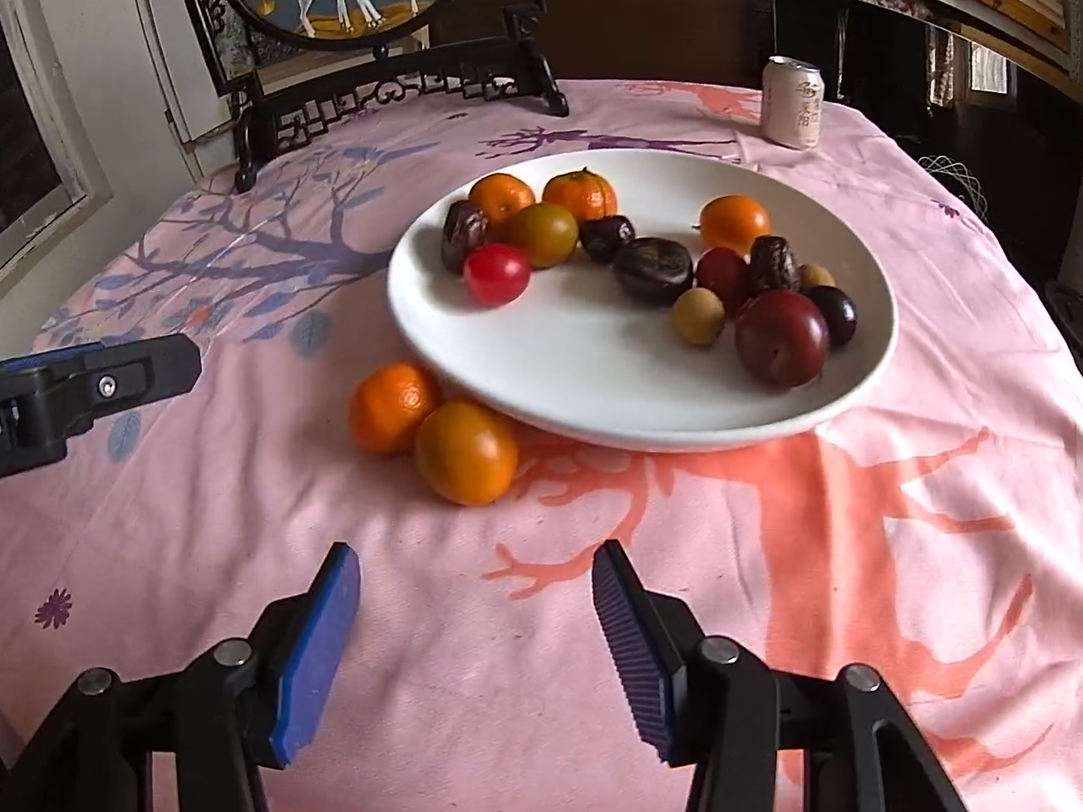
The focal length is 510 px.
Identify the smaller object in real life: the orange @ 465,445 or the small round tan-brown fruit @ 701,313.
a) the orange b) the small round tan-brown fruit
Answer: b) the small round tan-brown fruit
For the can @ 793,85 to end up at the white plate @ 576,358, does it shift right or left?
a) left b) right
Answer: a) left
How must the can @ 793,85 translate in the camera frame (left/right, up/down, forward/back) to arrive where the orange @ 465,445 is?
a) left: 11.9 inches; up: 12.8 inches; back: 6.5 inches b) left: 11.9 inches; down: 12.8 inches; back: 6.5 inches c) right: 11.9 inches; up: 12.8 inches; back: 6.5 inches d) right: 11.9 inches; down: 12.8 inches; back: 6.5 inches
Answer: b) left: 11.9 inches; down: 12.8 inches; back: 6.5 inches
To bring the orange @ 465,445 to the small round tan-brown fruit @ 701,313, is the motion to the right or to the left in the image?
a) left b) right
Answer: b) right
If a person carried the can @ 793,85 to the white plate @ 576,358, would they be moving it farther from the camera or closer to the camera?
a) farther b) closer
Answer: b) closer
